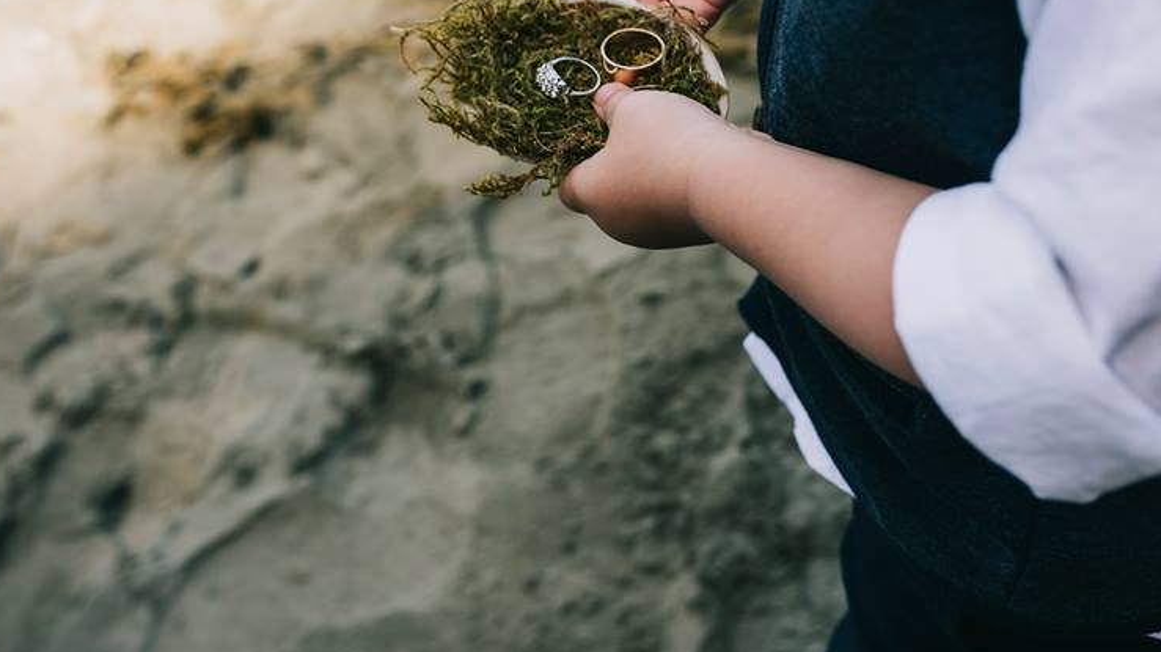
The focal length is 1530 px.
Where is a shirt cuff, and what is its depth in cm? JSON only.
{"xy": [1021, 354], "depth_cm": 43.9}
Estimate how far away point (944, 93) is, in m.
0.489
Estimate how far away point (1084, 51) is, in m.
0.416
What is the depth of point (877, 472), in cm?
59.4
